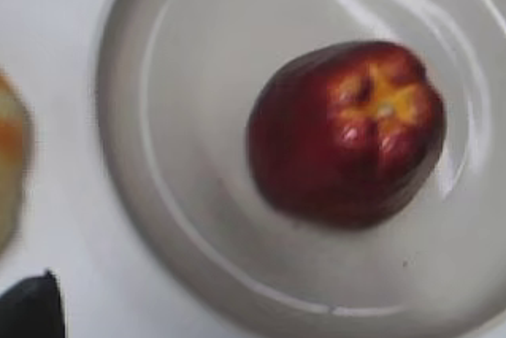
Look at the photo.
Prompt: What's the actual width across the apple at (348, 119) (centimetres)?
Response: About 7.6 centimetres, judging by the image.

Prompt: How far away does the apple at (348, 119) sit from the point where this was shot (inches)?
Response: I'd estimate 10.5 inches.

